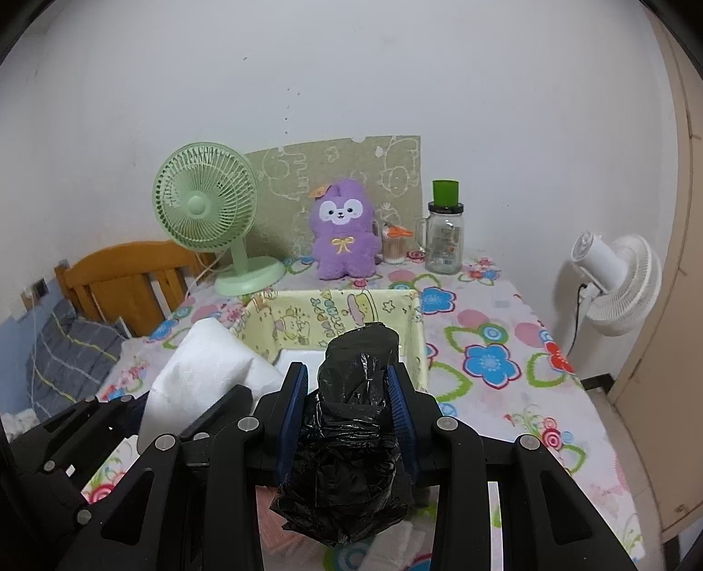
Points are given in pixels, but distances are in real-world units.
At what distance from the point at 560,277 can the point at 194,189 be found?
0.958m

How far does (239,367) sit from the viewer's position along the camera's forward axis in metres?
0.132

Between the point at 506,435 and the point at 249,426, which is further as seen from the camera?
the point at 506,435

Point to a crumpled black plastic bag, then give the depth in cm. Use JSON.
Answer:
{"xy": [349, 448], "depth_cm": 9.6}

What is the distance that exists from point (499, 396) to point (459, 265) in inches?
12.76

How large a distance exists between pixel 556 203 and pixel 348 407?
0.785 metres

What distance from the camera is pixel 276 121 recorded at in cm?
55.6

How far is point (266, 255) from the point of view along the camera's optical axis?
717mm

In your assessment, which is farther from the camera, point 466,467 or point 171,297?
point 171,297

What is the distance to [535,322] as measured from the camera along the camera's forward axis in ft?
1.254

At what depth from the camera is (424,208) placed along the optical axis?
636 millimetres

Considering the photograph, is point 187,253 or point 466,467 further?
point 187,253

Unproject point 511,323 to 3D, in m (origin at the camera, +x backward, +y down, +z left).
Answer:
(-0.388, 0.057, -0.253)

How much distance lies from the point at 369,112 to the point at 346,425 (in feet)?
2.054

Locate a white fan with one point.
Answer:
(615, 280)

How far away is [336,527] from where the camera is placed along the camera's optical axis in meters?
0.085

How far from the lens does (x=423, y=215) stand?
0.645m

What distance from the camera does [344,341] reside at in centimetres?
13.8

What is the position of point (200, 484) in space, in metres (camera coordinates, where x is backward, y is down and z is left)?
(-0.058, 0.058, 0.045)
